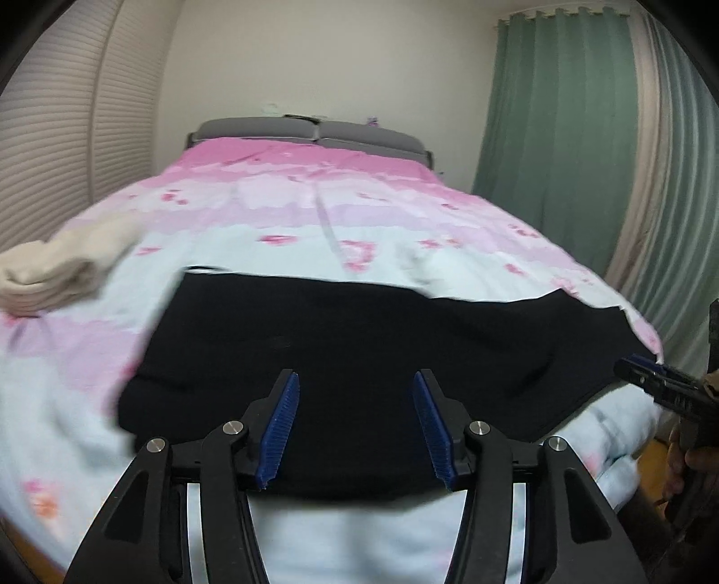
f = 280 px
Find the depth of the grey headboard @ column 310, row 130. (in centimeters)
173.6
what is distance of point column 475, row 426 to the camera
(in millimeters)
75
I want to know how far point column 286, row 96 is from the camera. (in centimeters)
169.0
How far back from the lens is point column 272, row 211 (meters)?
0.568
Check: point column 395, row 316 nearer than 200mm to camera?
no
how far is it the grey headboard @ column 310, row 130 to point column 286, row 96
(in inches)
17.0
